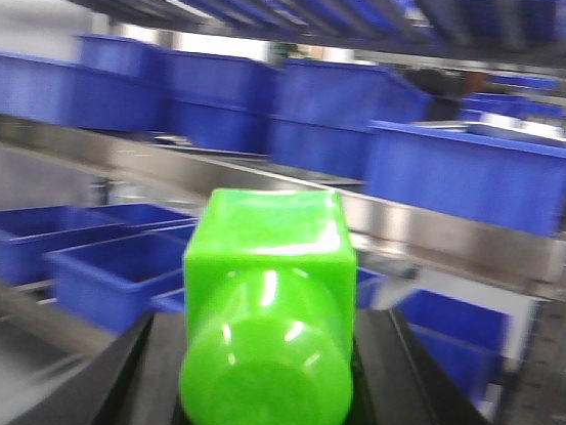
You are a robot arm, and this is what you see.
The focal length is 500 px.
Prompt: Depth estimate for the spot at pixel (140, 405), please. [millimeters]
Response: 90 mm.

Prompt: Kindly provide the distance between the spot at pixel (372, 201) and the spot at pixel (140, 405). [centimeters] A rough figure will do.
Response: 93 cm.

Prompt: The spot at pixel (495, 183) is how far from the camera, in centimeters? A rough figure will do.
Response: 94 cm.

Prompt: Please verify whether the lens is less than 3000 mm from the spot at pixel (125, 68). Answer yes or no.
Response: Yes.

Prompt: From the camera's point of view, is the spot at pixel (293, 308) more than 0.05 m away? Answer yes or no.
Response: Yes.

